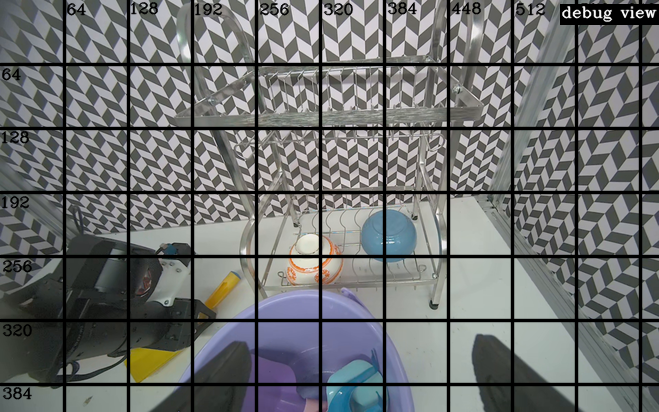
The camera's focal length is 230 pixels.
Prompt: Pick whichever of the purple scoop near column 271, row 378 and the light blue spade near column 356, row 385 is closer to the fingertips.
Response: It's the light blue spade.

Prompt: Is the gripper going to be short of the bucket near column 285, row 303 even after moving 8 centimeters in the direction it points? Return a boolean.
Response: true

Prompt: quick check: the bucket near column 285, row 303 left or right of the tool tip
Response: The answer is left.

